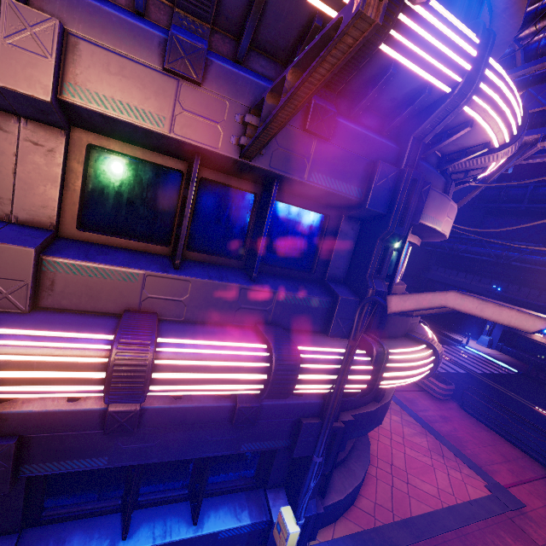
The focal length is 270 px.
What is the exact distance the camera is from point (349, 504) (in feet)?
22.2

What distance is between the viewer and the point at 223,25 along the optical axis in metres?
3.28

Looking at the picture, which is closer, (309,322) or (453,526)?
(309,322)

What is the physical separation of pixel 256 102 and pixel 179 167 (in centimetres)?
140

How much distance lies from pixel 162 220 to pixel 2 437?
338 cm

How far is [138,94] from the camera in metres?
3.08

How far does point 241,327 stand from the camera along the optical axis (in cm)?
423

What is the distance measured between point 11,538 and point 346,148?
7755 mm

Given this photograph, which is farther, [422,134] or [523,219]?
[523,219]

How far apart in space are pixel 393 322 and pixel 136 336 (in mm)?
4665

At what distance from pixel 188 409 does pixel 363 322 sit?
2963mm

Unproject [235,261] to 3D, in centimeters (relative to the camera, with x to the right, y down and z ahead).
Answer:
(-61, -19, 451)

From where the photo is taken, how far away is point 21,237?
3.06m

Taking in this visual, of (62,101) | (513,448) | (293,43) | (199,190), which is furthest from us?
(513,448)

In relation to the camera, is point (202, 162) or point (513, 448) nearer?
point (202, 162)

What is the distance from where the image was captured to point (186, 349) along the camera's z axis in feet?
10.5

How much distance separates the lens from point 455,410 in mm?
13117

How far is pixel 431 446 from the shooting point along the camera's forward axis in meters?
10.0

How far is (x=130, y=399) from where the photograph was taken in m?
2.98

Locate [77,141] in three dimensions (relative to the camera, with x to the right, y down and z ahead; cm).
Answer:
(-244, -164, 341)

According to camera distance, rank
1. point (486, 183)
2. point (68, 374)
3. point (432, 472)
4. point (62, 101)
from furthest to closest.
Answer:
point (486, 183)
point (432, 472)
point (62, 101)
point (68, 374)

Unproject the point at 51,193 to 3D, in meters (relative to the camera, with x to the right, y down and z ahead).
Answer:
(-2.71, -0.98, 3.34)

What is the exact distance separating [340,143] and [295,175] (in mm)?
871
